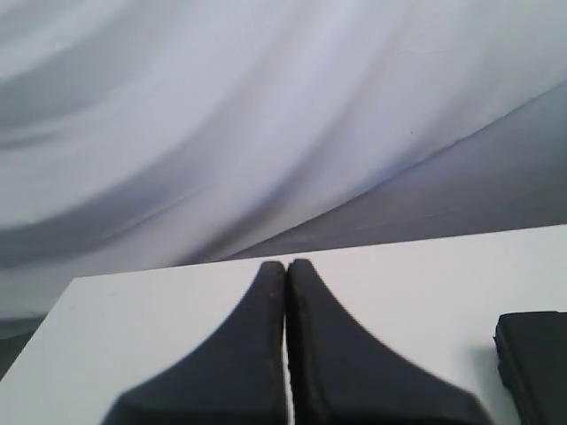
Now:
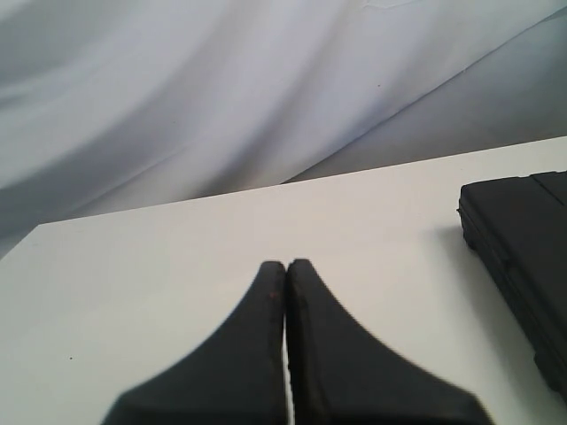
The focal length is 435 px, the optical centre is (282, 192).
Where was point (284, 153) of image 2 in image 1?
[312, 194]
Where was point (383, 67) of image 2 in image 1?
[417, 115]
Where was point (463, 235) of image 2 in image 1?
[498, 367]
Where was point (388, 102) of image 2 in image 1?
[421, 148]
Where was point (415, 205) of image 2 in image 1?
[448, 307]
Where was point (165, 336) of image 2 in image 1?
out of view
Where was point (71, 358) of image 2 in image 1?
out of view
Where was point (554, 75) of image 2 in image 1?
out of view
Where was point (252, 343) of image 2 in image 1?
on the gripper
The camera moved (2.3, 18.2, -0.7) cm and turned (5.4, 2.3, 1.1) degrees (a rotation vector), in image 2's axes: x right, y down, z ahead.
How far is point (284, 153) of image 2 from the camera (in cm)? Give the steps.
In image 1: (312, 194)
Lens distortion: small
With the camera's turn undone = (312, 194) rotated by (-5.4, -2.3, -1.1) degrees = (295, 235)
Shift in y = 235 − 153 = 82 px
Pixels from centre = 235 − 192 = 43 px
Depth = (focal length × move down − pixels from centre × move ahead) ÷ shift = (435 × 18.2 − 43 × (-0.7)) ÷ 82 = (7917 − (-30.1)) ÷ 82 = 7947.1 ÷ 82 = 96.9 cm
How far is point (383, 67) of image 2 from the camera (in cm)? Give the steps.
In image 1: (417, 115)
Lens distortion: small
With the camera's turn undone = (417, 115) rotated by (-5.4, -2.3, -1.1) degrees = (395, 155)
Shift in y = 155 − 67 = 88 px
Pixels from centre = 155 − 192 = -37 px
Depth = (focal length × move down − pixels from centre × move ahead) ÷ shift = (435 × 18.2 − (-37) × (-0.7)) ÷ 88 = (7917 − 25.9) ÷ 88 = 7891.1 ÷ 88 = 89.7 cm
